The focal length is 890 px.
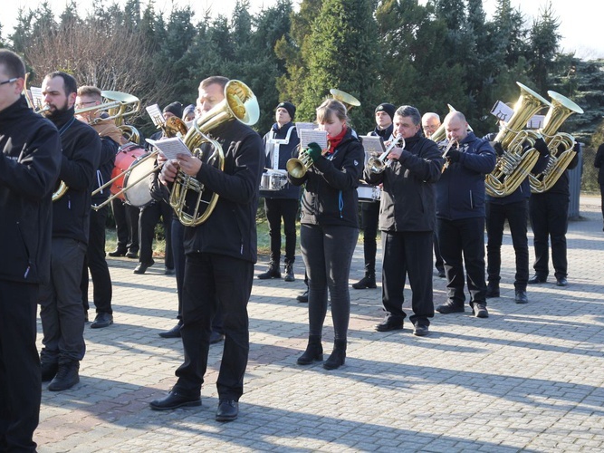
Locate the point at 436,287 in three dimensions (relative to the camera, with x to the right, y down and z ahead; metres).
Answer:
(1.67, 0.76, 11.10)

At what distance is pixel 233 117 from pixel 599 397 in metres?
3.23

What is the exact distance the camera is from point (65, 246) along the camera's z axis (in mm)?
6195

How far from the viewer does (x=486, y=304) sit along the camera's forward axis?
982cm

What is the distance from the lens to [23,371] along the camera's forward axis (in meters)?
4.59

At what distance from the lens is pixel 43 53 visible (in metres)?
28.6

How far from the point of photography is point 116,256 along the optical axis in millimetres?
13009

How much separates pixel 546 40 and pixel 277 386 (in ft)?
81.4

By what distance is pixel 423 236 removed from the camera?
8259 mm

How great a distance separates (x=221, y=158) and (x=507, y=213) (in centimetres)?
543

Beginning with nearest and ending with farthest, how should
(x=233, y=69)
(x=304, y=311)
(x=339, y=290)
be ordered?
1. (x=339, y=290)
2. (x=304, y=311)
3. (x=233, y=69)

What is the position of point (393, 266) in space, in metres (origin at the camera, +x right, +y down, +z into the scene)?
(0.86, 0.38, 8.42)

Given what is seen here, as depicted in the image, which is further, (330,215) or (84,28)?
(84,28)

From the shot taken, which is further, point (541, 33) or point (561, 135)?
point (541, 33)

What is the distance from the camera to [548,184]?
11163 mm

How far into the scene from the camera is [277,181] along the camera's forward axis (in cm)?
1044

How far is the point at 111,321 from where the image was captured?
8.42 meters

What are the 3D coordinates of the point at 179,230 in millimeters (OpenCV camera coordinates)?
(-1088, 36, 7946)

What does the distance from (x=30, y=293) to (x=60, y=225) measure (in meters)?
1.62

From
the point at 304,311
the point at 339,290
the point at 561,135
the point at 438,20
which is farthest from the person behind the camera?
the point at 438,20

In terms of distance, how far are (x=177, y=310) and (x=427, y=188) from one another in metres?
2.89

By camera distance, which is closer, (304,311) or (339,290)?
(339,290)

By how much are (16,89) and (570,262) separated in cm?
1076
